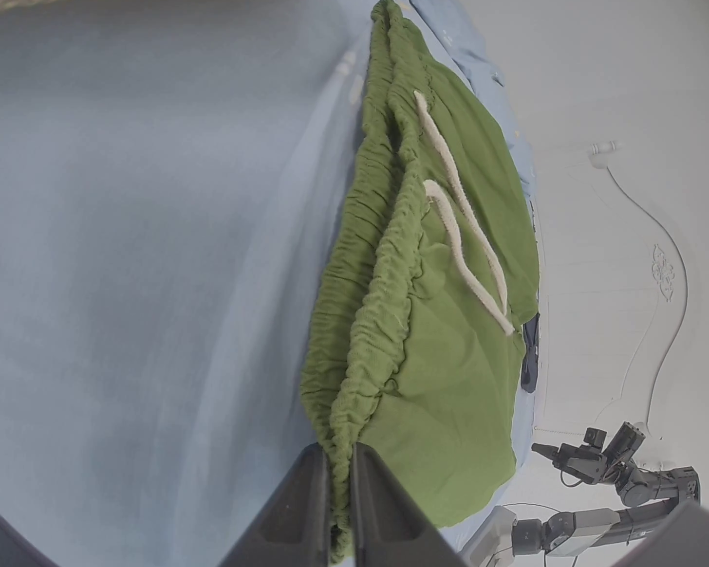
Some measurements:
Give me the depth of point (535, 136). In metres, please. 1.203
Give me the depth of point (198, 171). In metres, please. 0.068
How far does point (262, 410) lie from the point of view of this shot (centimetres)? 7.4
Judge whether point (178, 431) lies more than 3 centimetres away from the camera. Yes.
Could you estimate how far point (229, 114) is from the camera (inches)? 3.0
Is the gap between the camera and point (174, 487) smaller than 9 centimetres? Yes.
